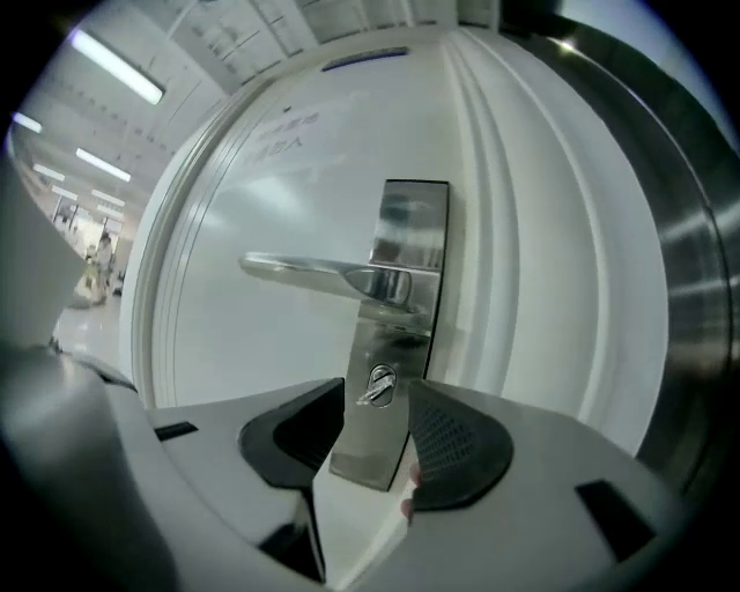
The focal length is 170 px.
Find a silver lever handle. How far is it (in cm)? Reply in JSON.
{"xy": [386, 287], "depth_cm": 9.4}
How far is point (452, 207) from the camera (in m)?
0.151
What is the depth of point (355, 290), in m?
0.096
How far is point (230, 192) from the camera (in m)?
0.273
